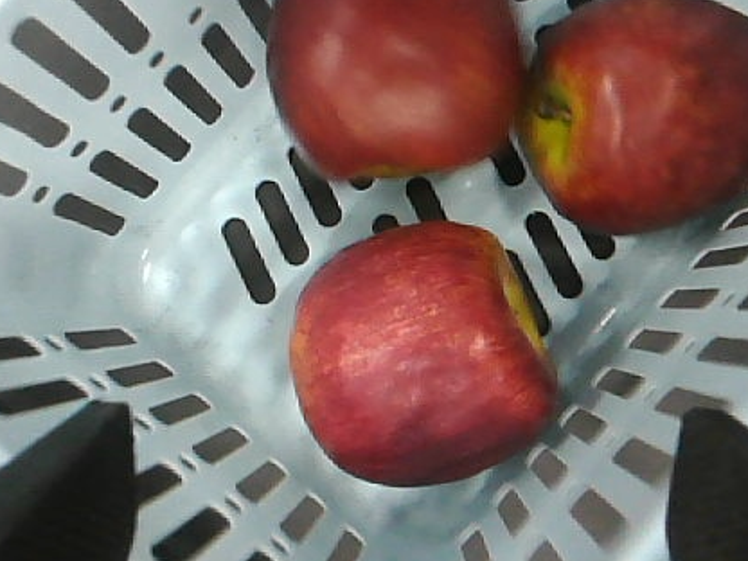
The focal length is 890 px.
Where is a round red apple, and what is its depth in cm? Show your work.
Position in the image: (394, 33)
Edges: (266, 52), (513, 14)
Size in the image = sqrt((513 - 266)**2 + (52 - 14)**2) = 250 px
Real size ~ 7.2 cm
Distance from the camera = focal length * real size / size in the image = 890 * 7.2 / 250 = 25.6 cm
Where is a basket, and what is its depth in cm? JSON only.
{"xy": [81, 209], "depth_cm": 28.0}
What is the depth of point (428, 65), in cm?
23.6
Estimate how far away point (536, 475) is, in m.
0.264
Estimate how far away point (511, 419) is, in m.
0.241
